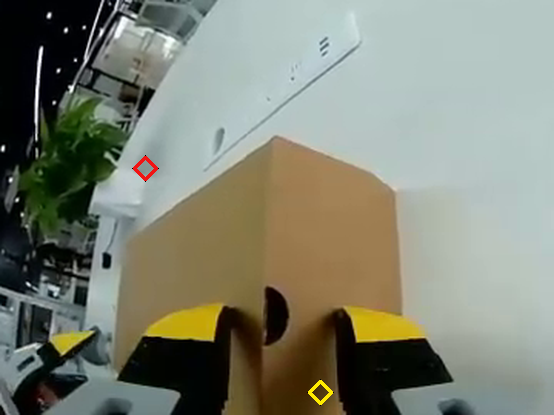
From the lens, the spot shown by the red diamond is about 0.836 m away.
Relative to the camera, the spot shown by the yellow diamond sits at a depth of 0.112 m.
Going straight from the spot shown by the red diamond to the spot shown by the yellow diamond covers 0.836 m.
